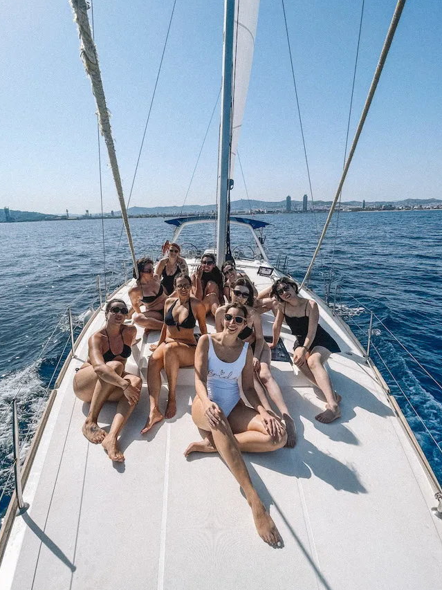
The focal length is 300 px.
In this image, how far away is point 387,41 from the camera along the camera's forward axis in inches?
79.2

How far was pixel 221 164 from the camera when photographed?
20.1ft

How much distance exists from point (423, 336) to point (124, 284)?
9.59 metres

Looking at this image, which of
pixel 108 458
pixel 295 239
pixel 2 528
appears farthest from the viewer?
pixel 295 239

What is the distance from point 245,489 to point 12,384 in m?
6.66

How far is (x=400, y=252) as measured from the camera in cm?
2715

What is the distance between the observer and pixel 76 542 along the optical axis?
2.26m

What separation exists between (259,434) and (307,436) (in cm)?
68

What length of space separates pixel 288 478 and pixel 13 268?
24.9 metres

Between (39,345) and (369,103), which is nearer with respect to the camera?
(369,103)

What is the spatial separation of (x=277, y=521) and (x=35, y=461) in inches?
87.6

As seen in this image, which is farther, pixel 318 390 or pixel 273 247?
pixel 273 247

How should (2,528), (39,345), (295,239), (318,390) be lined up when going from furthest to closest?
1. (295,239)
2. (39,345)
3. (318,390)
4. (2,528)

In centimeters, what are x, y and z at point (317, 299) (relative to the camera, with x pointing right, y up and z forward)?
(261, -10, 821)

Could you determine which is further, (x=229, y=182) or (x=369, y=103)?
(x=229, y=182)

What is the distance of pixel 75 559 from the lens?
2.15 metres

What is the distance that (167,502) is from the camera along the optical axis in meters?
2.55

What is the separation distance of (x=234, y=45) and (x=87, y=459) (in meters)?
6.86

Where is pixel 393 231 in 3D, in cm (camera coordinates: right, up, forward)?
(2760, 1022, 4847)

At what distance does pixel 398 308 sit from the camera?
12473 millimetres

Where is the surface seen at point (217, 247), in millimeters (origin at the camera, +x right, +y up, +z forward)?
(-79, 1086, 6802)

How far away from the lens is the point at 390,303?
1317 centimetres

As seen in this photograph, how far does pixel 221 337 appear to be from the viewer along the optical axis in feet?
10.5
